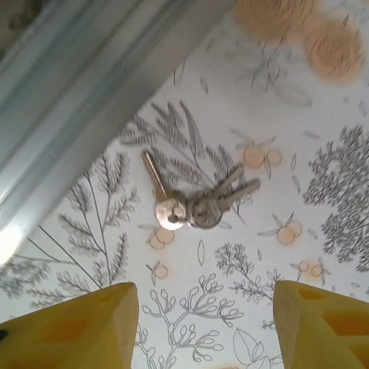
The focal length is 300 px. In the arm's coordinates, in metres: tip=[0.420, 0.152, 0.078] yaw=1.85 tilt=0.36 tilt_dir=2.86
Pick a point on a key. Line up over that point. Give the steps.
Key: pixel (154, 175)
Spot straight below the gripper: (181, 234)
Error right in the picture ≈ -0.013 m
Error up in the picture ≈ 0.031 m
Picture right, in the arm's axes = (cos(yaw), sin(yaw)) = (cos(1.85), sin(1.85)) = (-0.276, 0.961)
Picture up, in the arm's axes = (-sin(yaw), cos(yaw)) = (-0.961, -0.276)
Move = error right · picture right + error up · picture up = -0.013 · (-0.276, 0.961) + 0.031 · (-0.961, -0.276) = (-0.026, -0.021) m
Target = tip + move = (0.420, 0.152) + (-0.026, -0.021) = (0.394, 0.131) m
Length of the move = √((-0.026)² + (-0.021)²) = 0.033 m
Lined up to begin with (within 0.02 m)? 0.033 ≥ 0.02, so no
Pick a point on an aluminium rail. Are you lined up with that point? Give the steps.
Aluminium rail: pixel (67, 100)
Spot straight below the gripper: (181, 234)
Error right in the picture ≈ -0.051 m
Error up in the picture ≈ 0.068 m
Picture right, in the arm's axes = (cos(yaw), sin(yaw)) = (cos(1.85), sin(1.85)) = (-0.276, 0.961)
Picture up, in the arm's axes = (-sin(yaw), cos(yaw)) = (-0.961, -0.276)
Move = error right · picture right + error up · picture up = -0.051 · (-0.276, 0.961) + 0.068 · (-0.961, -0.276) = (-0.051, -0.068) m
Target = tip + move = (0.420, 0.152) + (-0.051, -0.068) = (0.369, 0.084) m
Length of the move = √((-0.051)² + (-0.068)²) = 0.085 m
Lined up (within 0.02 m)? 0.085 ≥ 0.02, so no
